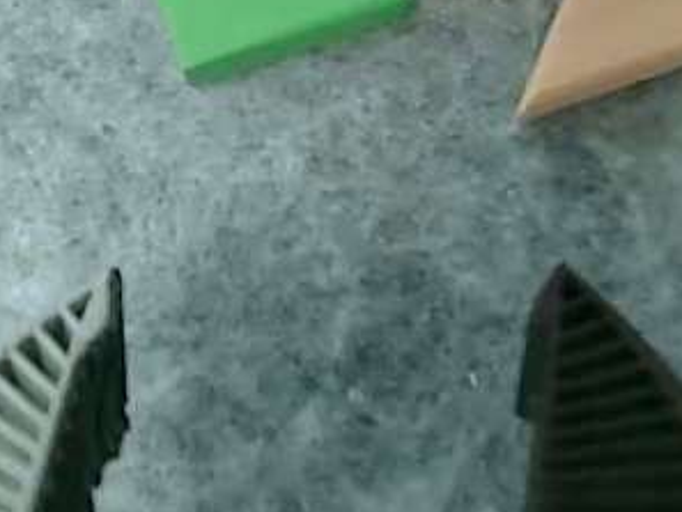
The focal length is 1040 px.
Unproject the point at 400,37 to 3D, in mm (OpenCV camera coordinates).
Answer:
(8, -30, 145)

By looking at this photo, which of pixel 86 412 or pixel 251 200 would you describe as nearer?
pixel 86 412

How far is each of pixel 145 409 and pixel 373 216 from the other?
0.129ft

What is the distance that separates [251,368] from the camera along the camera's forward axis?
0.138 metres

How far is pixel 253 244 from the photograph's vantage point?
0.140 m

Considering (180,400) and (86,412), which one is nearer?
(86,412)

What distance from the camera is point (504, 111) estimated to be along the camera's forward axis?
0.144 metres

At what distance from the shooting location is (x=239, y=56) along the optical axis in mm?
139

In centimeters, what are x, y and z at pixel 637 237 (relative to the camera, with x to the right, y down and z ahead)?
(3.8, -0.3, 14.2)

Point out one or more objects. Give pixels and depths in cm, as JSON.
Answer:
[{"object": "tan triangle", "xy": [657, 19], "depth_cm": 14.1}]

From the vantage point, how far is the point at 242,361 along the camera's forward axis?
0.454 ft

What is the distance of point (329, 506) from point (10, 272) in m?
0.052

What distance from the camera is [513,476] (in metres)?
0.138

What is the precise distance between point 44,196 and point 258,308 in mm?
33

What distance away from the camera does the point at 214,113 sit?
142 millimetres

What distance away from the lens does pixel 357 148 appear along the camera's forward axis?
0.143 meters
